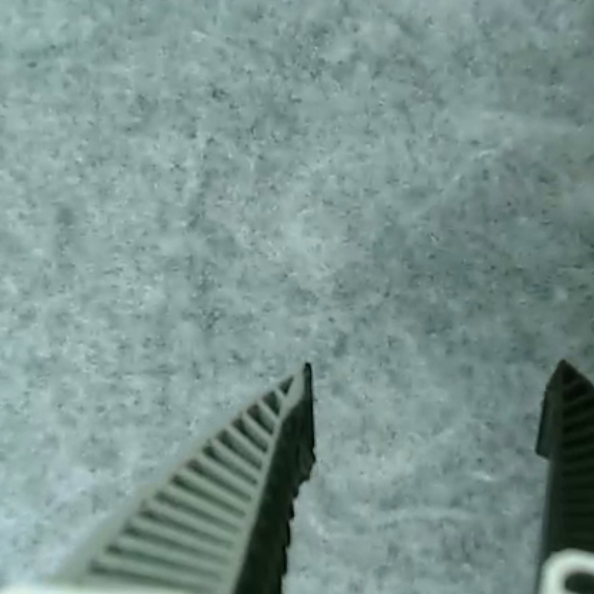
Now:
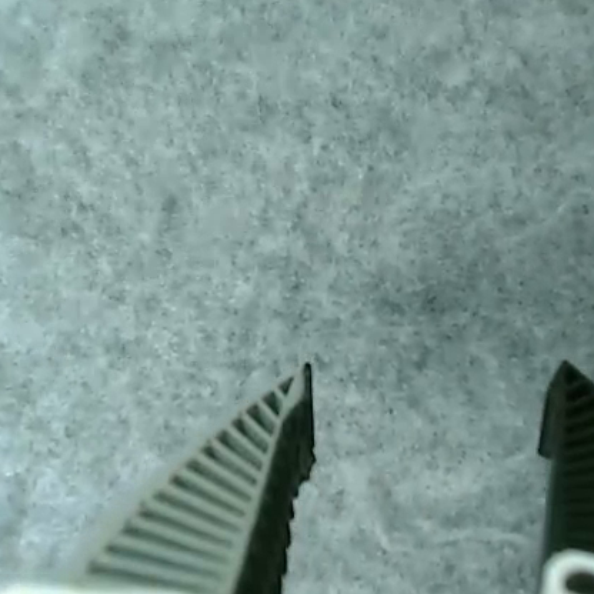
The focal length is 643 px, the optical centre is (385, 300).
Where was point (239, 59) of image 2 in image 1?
[114, 59]
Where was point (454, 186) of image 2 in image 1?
[349, 165]
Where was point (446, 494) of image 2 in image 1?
[381, 477]
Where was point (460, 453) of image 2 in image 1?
[390, 434]
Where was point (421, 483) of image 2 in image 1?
[354, 468]
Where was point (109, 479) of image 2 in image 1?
[45, 497]
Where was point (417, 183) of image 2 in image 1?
[311, 167]
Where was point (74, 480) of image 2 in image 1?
[12, 502]
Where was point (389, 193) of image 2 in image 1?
[283, 180]
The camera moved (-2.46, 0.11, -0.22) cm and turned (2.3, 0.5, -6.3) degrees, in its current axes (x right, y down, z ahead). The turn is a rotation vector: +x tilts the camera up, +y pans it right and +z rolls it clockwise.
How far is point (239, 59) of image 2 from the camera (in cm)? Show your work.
In image 1: (114, 59)
Lens distortion: small
With the camera's turn undone = (114, 59) rotated by (-2.3, -0.5, 6.3) degrees = (138, 59)
Disparity in x = 138 - 239 = -101 px
Pixels from centre = 138 - 385 = -247 px
Depth = (focal length * move right - pixels from centre * move ahead) / disparity = (643 * (-2.46) - (-247) * (-0.22)) / (-101) = (-1581.78 - 54.34) / (-101) = -1636.12 / (-101) = 16.2 cm
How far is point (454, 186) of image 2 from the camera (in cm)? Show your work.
In image 1: (349, 165)
Lens distortion: small
With the camera's turn undone = (349, 165) rotated by (-2.3, -0.5, 6.3) degrees = (357, 188)
Disparity in x = 357 - 454 = -97 px
Pixels from centre = 357 - 385 = -28 px
Depth = (focal length * move right - pixels from centre * move ahead) / disparity = (643 * (-2.46) - (-28) * (-0.22)) / (-97) = (-1581.78 - 6.16) / (-97) = -1587.94 / (-97) = 16.4 cm
